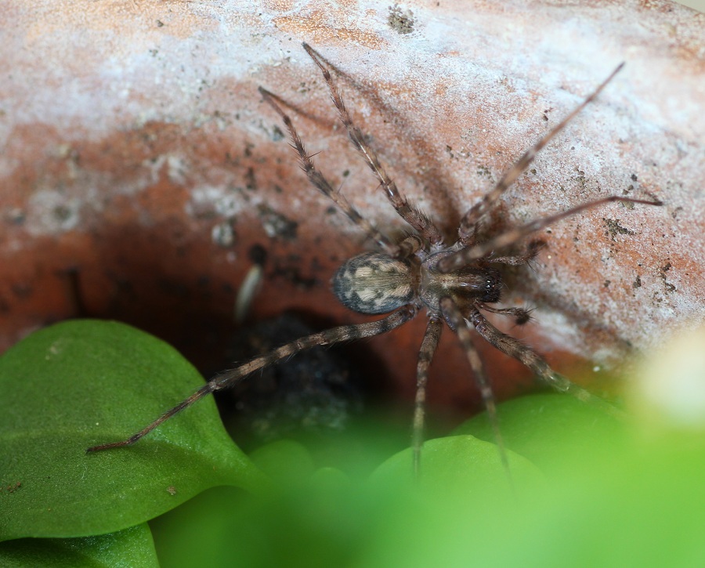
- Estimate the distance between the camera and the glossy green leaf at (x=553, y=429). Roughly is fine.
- 6 cm.
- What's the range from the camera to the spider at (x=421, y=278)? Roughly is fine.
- 7 cm.
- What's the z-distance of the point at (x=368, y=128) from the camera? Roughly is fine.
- 6 cm.
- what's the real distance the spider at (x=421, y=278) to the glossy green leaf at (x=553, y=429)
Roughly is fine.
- 2 cm.
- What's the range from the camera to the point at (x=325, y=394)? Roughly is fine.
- 7 cm.
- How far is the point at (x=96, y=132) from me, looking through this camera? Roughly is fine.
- 7 cm.
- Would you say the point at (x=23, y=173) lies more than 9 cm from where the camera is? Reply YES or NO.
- NO.
